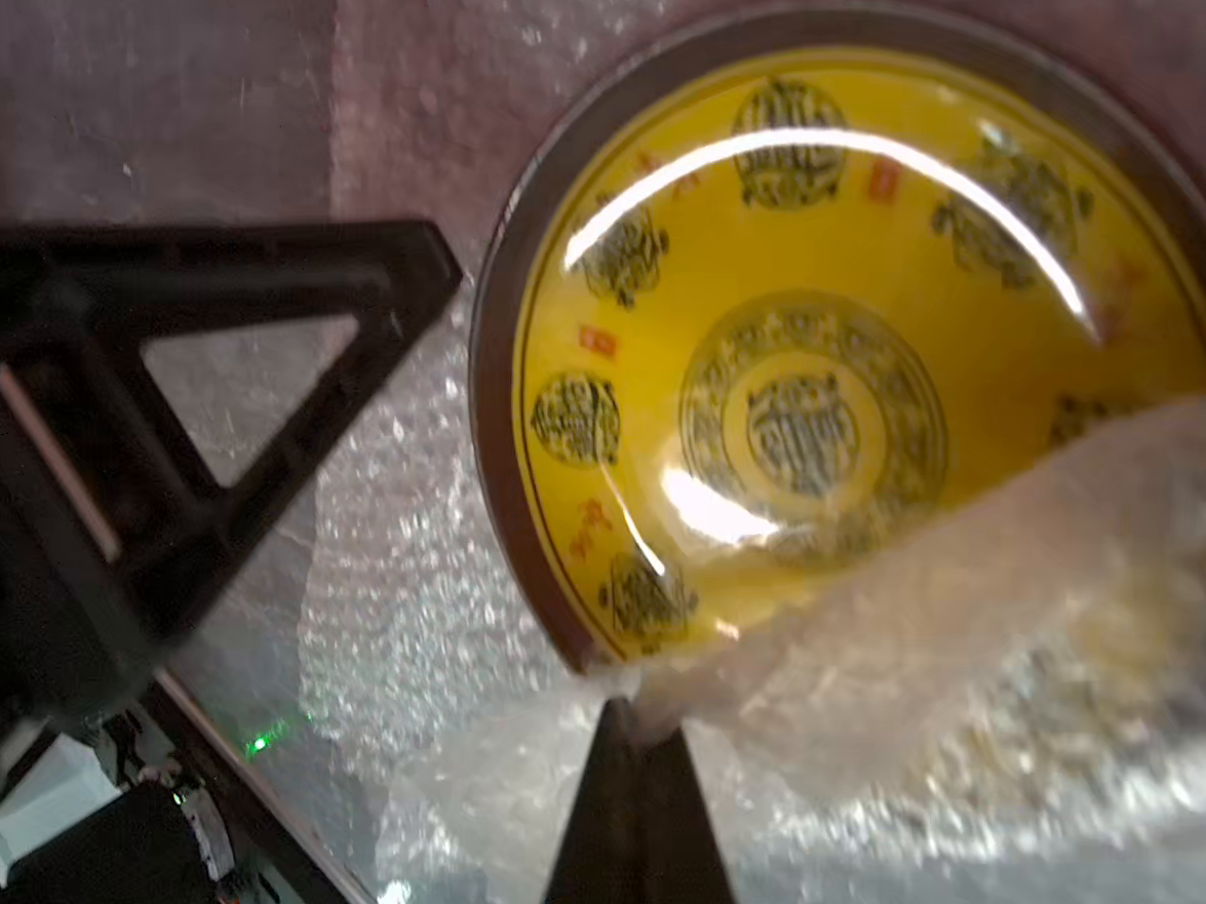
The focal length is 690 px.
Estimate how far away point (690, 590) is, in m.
0.165
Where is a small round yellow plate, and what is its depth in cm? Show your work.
Position in the image: (855, 257)
Endpoints: (477, 435), (1157, 141)
Span in the image = sqrt((1157 - 477)^2 + (435 - 141)^2) = 741 px
Real span: about 15.2 cm
Distance = focal length * real span / span in the image = 690 * 15.2 / 741 = 14.2 cm
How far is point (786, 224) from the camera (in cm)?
14.1
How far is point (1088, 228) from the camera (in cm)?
11.4
